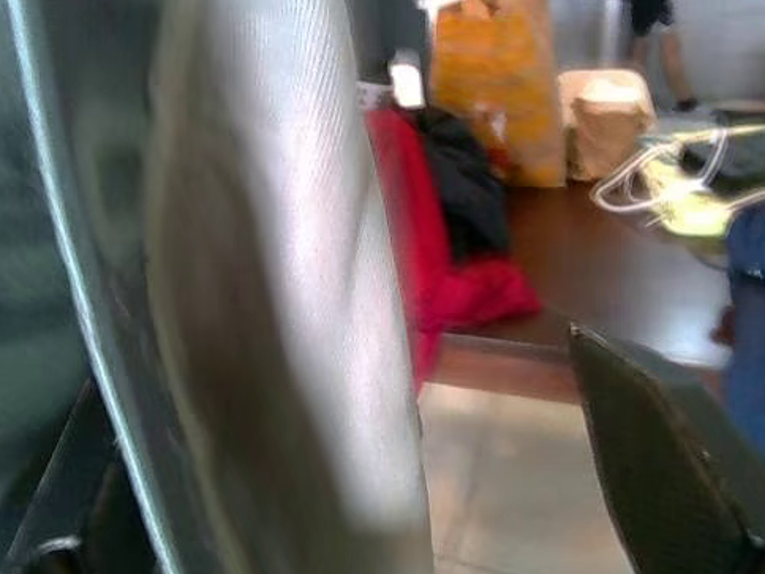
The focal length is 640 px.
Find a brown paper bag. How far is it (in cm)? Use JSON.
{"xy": [493, 60], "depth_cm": 83.0}
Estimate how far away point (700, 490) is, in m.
0.071
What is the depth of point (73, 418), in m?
0.073
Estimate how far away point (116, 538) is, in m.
0.067
